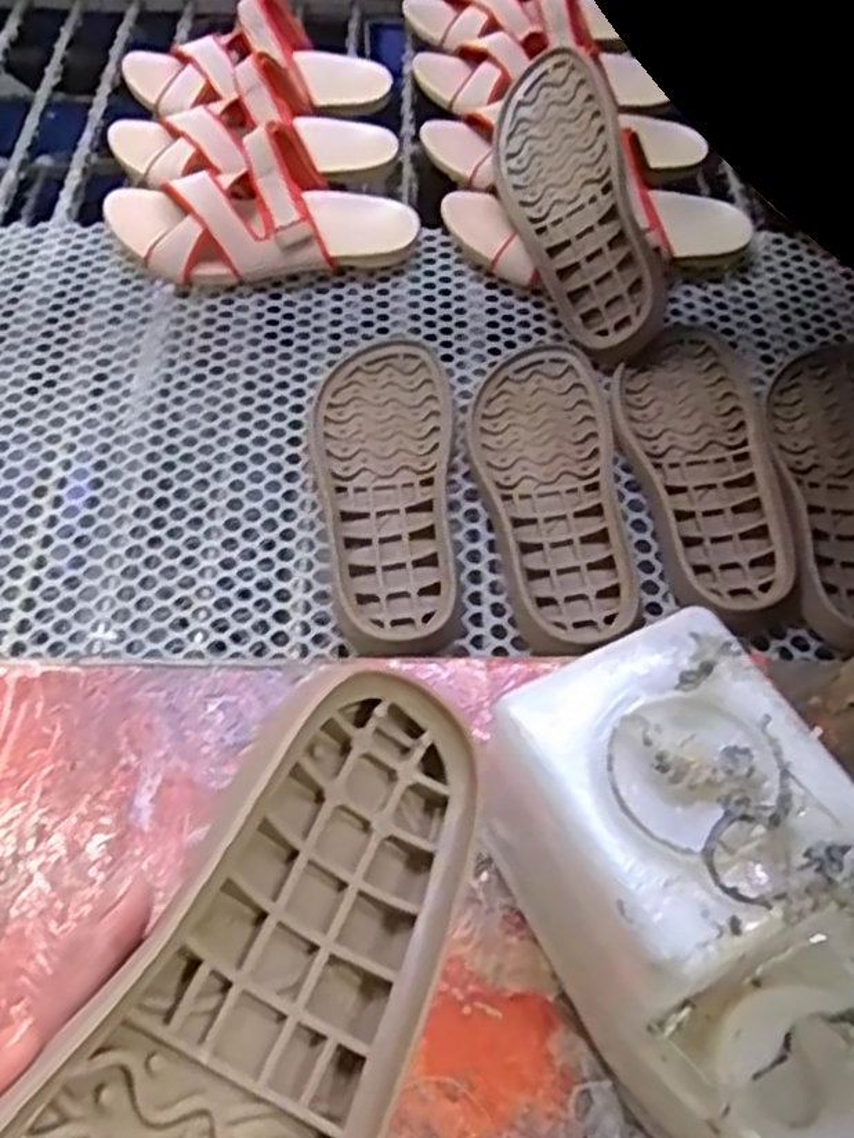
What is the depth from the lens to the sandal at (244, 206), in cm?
68.1
